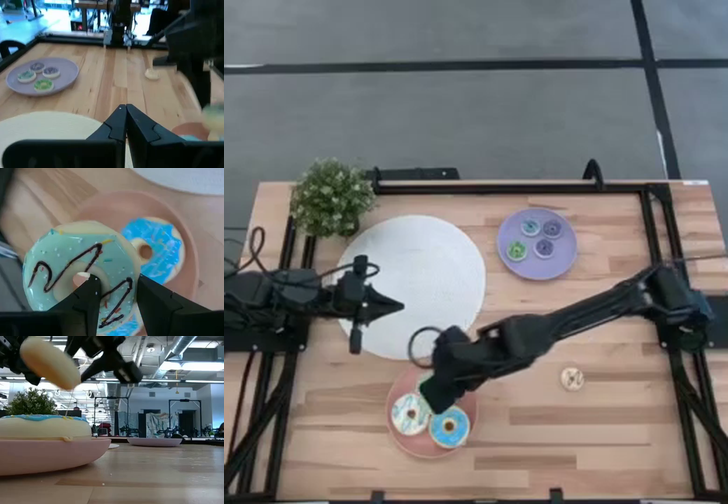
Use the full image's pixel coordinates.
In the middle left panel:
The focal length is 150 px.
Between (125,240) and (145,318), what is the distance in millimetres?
48

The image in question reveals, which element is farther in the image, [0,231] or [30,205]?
[0,231]

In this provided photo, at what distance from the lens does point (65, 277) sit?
9.7 centimetres

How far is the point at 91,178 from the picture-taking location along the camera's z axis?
241 millimetres

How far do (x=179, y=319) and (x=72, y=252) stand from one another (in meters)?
0.067

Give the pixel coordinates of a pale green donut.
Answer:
[81,282]

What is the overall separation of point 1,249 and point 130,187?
322 mm

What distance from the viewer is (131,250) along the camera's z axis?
99 mm

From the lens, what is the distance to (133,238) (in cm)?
17.9

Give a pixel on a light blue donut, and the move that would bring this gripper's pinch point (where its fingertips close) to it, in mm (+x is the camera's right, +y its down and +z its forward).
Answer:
[156, 254], offset (45, -16, 60)

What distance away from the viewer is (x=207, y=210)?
175 mm

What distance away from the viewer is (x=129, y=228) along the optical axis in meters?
0.181

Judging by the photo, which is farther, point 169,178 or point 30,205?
point 30,205

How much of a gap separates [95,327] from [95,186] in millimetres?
215

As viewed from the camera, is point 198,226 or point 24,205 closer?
point 198,226

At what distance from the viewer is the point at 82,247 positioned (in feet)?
0.306

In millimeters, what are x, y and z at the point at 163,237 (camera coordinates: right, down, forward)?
(55, -16, 166)

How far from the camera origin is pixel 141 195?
0.197 meters

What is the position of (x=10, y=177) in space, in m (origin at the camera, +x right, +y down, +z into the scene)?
(-0.232, -0.171, 0.330)
